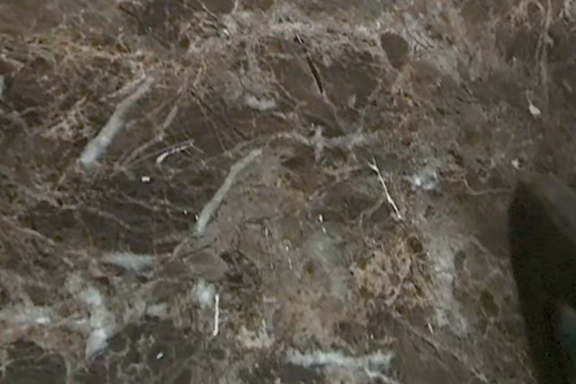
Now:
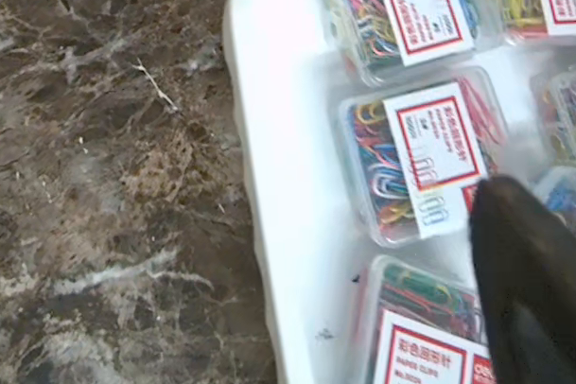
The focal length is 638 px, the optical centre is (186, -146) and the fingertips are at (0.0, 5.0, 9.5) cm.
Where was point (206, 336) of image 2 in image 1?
out of view
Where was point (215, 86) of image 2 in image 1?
[433, 208]
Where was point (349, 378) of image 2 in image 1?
out of view
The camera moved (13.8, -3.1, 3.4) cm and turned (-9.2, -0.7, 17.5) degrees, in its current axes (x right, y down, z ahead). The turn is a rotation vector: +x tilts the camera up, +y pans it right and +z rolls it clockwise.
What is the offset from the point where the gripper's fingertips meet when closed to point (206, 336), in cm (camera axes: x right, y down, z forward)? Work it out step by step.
Match in image 1: out of view, so can't triangulate
Estimated depth ≈ 24.2 cm
Right of the camera ≈ 0.8 cm
Down from the camera ≈ 17.2 cm
From the fingertips = (right, down, depth) - fingertips = (0.8, 17.2, 24.2) - (0.0, 5.0, 9.5) = (0.8, 12.2, 14.7) cm
Between the fingers? no
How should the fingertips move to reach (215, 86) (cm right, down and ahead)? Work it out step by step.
Match in image 1: (433, 208)
Lens distortion: small
With the camera's turn undone = (433, 208) rotated by (9.2, 0.7, -17.5) degrees = (501, 3)
Parallax in x = 501 - 215 = 286 px
Pixels from centre = 501 - 186 = 315 px
Depth = (focal length × move right - pixels from centre × move ahead) / parallax = (638 × 13.8 - 315 × 3.4) / 286 = (8804.4 - 1071) / 286 = 7733.4 / 286 = 27.0 cm
Right of the camera ≈ 1.2 cm
Down from the camera ≈ 9.2 cm
From the fingertips = (right, down, depth) - fingertips = (1.2, 9.2, 27.0) - (0.0, 5.0, 9.5) = (1.2, 4.2, 17.5) cm
Between the fingers? no
